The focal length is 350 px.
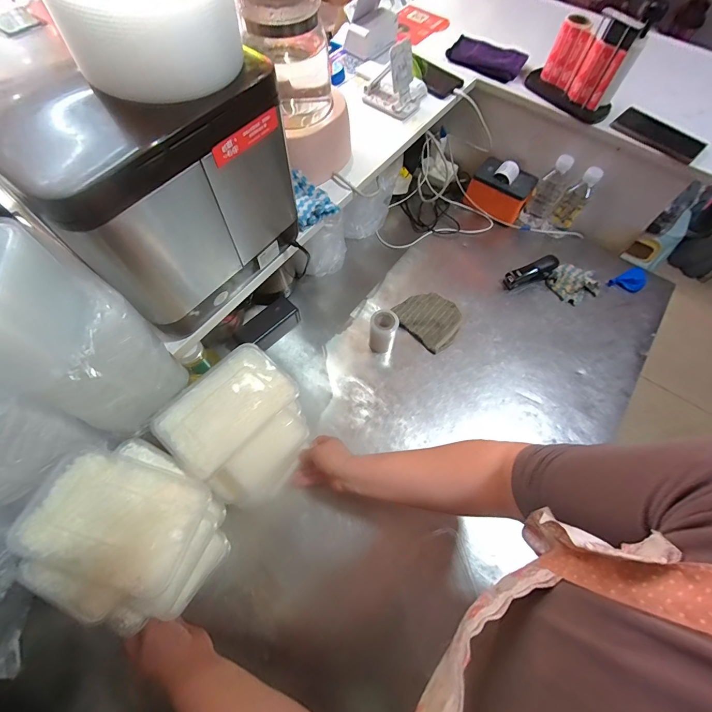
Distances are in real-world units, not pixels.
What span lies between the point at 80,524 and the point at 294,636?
1.157 ft

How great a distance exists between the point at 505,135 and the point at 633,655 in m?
0.90

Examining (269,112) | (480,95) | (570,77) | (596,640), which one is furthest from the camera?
(480,95)

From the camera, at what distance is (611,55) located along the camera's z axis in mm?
609

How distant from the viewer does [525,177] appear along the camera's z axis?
2.647 feet

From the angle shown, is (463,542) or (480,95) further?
(480,95)

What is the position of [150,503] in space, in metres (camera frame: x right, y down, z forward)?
(-0.226, 0.162, 0.388)

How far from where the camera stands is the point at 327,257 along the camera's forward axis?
2.421 feet

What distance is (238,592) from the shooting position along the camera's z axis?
543 mm

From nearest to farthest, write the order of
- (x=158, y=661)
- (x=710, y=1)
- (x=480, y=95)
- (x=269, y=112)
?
1. (x=269, y=112)
2. (x=158, y=661)
3. (x=480, y=95)
4. (x=710, y=1)

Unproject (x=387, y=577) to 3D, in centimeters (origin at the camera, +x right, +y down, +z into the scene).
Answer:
(4.9, 34.3, 54.9)

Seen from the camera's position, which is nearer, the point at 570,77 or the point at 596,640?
the point at 596,640

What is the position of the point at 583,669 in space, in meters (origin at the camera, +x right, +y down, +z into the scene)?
(0.131, 0.181, 0.204)

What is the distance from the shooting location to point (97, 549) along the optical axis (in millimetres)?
359

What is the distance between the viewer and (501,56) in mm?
755

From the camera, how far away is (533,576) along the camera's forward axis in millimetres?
263

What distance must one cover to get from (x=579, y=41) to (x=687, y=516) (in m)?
0.82

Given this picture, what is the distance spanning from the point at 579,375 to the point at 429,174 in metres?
0.59

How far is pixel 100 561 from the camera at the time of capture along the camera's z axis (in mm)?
356

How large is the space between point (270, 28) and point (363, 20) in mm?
470

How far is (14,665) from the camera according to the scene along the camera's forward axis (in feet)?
1.61

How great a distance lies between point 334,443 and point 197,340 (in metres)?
0.24

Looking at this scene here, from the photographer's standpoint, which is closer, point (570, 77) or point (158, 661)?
point (158, 661)
